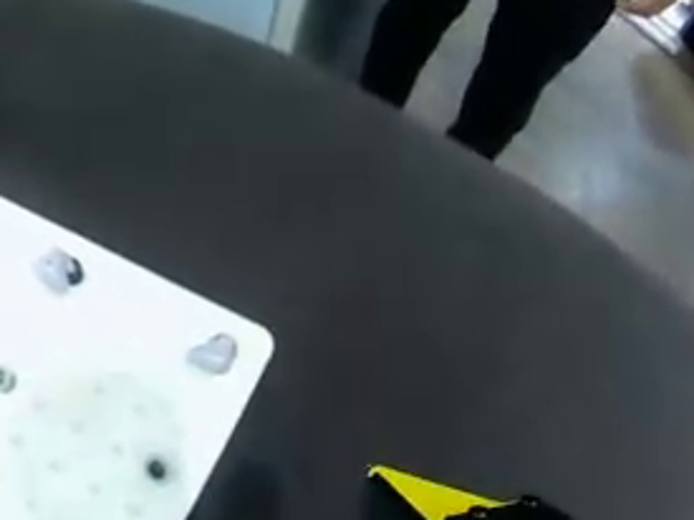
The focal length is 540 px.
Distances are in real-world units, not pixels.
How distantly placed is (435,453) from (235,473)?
96 mm

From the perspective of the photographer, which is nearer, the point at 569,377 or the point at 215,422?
the point at 215,422

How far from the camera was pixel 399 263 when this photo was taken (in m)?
0.28

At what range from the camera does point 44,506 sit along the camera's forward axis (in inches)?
7.01

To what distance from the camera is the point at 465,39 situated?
5.026 feet

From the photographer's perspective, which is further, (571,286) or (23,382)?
(571,286)

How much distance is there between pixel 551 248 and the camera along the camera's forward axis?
1.058 feet

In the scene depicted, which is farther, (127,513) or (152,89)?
(152,89)

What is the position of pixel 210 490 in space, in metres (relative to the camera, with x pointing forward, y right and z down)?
(0.208, -0.054, 0.099)

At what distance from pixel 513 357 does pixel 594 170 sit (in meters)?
1.42

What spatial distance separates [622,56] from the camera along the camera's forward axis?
6.264 feet

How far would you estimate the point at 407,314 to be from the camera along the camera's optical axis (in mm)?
273

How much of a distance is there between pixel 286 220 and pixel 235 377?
0.291 ft

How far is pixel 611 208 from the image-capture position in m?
1.45

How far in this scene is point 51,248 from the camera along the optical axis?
0.742ft

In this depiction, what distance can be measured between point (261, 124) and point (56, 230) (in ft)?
0.43

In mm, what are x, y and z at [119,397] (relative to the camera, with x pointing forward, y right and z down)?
(208, -95, 59)
